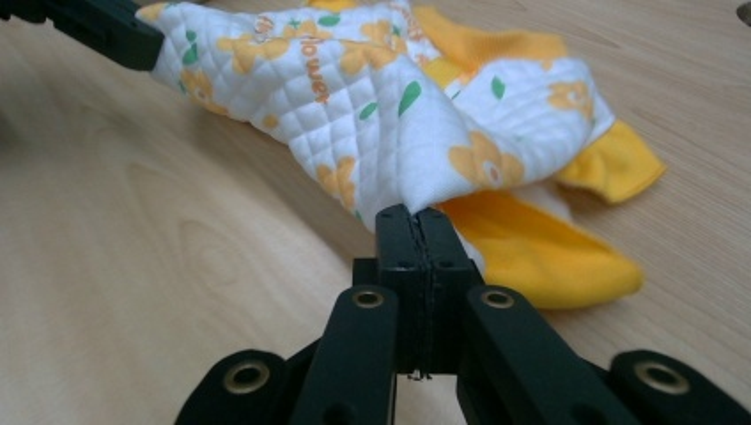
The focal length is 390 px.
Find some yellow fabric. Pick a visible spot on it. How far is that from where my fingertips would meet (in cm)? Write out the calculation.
Where the fingertips would meet: at (405, 234), depth ≈ 11.2 cm
Yellow fabric: at (617, 167), depth ≈ 18.4 cm
Forward = object depth - fingertip depth = 18.4 - 11.2 = 7.2 cm
Right of the fingertips ≈ 10.8 cm
Down from the fingertips ≈ -2.8 cm
Straight-line distance = √(forward² + right² + down²) = √(7.2² + 10.8² + (-2.8)²) = 13.3 cm
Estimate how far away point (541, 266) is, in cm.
13.9
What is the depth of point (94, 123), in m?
0.23
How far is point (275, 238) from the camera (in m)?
0.18
